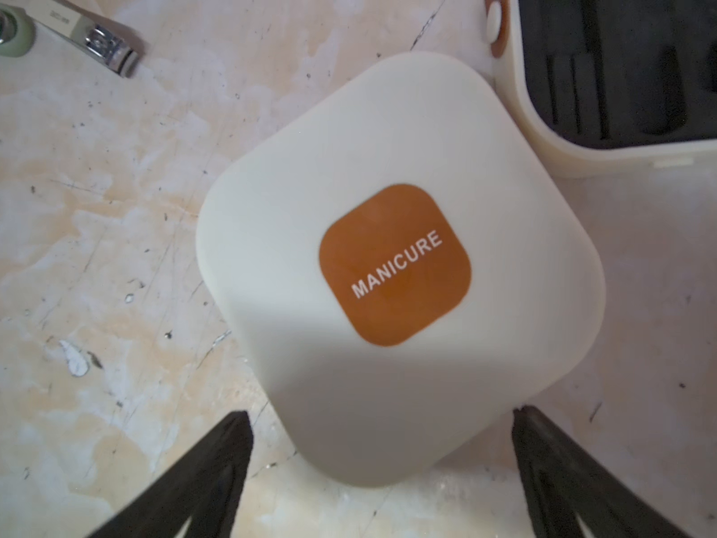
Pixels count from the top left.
Q1. Compared with pixel (18, 182), is the closed cream case at (400, 265) farther from the camera? Return JSON.
A1. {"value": false}

Q2. Estimate, in the real 3D scene, the distance from the closed cream case at (400, 265) to pixel (239, 46). Answer in cm. Return JSON.
A2. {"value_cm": 11.9}

Q3. How far back from the lens is pixel (646, 337)? Answer in cm. Return JSON.
A3. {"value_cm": 10.9}

Q4. in the picture how much farther away pixel (144, 215) is than pixel (384, 505)
Answer in cm. Return JSON.
A4. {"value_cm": 2.1}

Q5. how far away is pixel (239, 46) from the camera in this shot
Answer in cm. Return JSON.
A5. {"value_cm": 13.5}

Q6. Determine whether pixel (64, 329) is positioned at a distance of less than 10 cm from the camera. Return JSON.
A6. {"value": false}

Q7. Range to pixel (99, 384)? Answer in cm. Return JSON.
A7. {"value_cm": 13.2}

